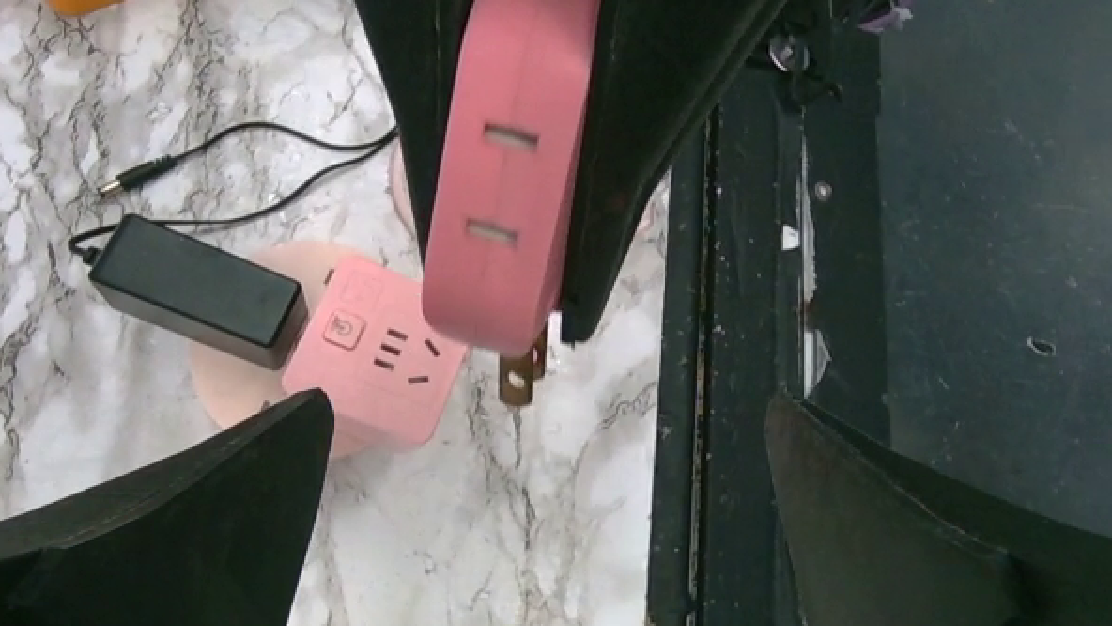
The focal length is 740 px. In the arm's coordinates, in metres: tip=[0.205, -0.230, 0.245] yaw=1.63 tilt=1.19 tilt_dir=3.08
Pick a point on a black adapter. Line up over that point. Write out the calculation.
Black adapter: at (154, 275)
Where the gripper would land: (428, 489)
Error right in the picture ≈ -0.115 m
Error up in the picture ≈ 0.071 m
Picture right, in the arm's axes = (cos(yaw), sin(yaw)) = (cos(1.63), sin(1.63)) = (-0.059, 0.998)
Picture up, in the arm's axes = (-sin(yaw), cos(yaw)) = (-0.998, -0.059)
Move = error right * picture right + error up * picture up = -0.115 * (-0.059, 0.998) + 0.071 * (-0.998, -0.059) = (-0.064, -0.119) m
New position = tip + move = (0.205, -0.230) + (-0.064, -0.119) = (0.141, -0.349) m
Distance to move = sqrt((-0.064)^2 + (-0.119)^2) = 0.135 m
Lined up to begin with (within 0.02 m)? 0.135 >= 0.02, so no
